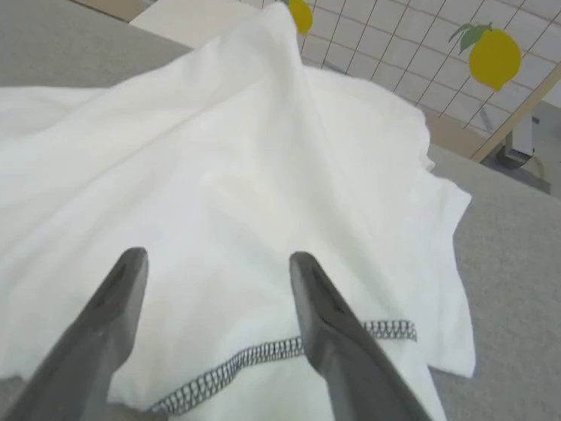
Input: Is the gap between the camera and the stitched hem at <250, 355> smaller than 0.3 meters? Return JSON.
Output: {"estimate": true}
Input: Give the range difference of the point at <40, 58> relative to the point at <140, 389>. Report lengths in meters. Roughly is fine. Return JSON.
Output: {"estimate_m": 0.11}
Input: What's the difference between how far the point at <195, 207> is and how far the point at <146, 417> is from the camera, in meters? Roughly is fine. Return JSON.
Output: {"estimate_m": 0.03}
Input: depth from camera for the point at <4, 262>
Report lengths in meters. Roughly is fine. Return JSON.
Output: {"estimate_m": 0.13}
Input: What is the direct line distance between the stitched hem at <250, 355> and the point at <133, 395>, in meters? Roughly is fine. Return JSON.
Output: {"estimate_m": 0.05}
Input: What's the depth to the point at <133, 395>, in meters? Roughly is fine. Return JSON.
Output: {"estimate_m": 0.13}
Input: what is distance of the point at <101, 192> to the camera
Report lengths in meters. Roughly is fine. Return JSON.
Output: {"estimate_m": 0.15}
